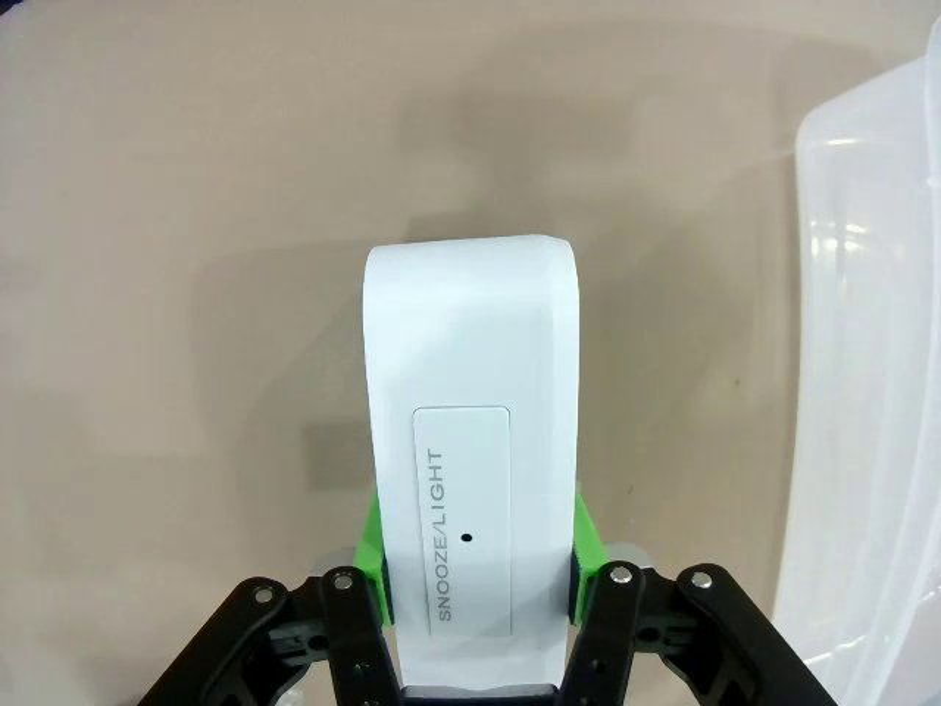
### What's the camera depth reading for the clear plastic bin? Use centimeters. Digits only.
23.2

